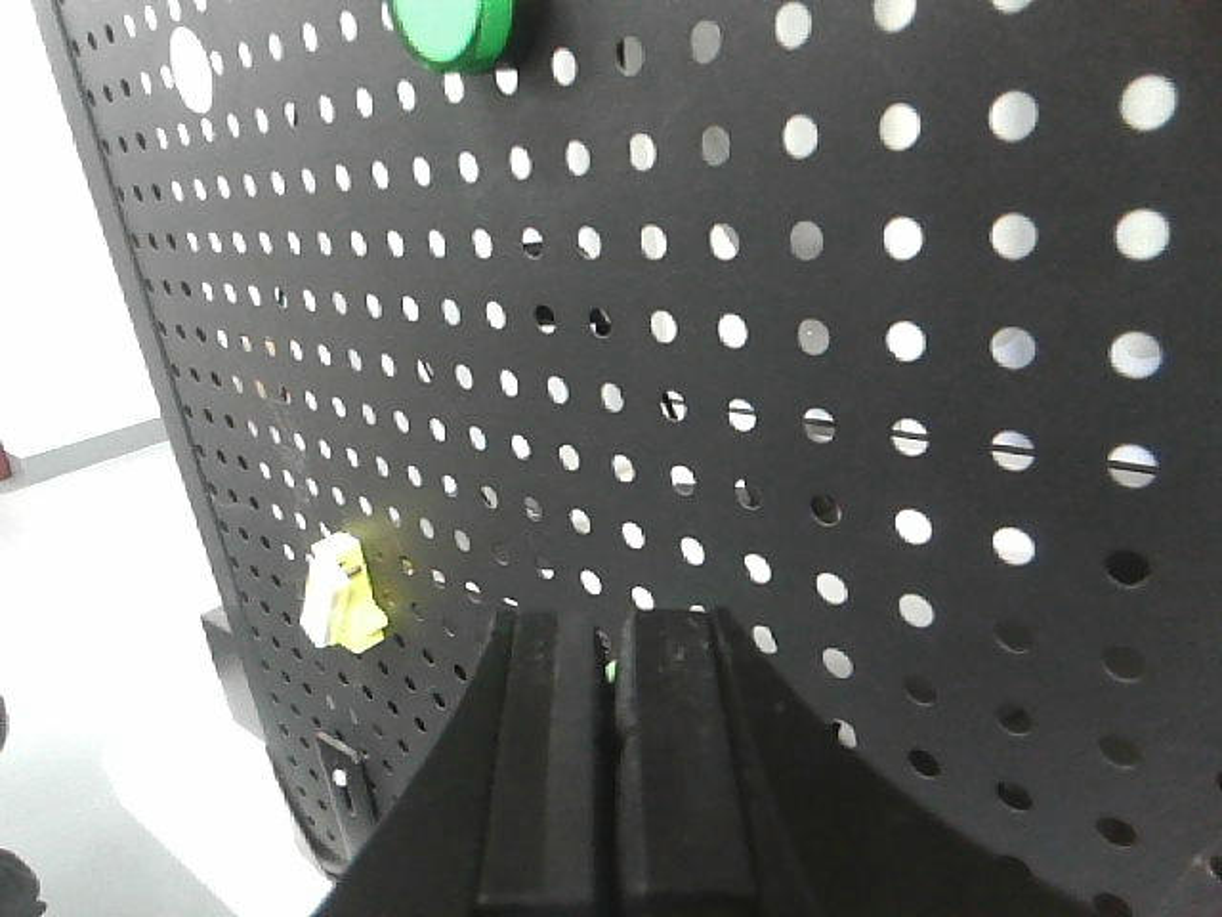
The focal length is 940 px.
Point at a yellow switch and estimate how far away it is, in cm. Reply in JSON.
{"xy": [340, 616], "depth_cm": 29.0}
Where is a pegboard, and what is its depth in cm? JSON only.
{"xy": [795, 316], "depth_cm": 16.4}
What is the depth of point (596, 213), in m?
0.187
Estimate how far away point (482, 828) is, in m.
0.072
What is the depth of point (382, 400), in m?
0.260
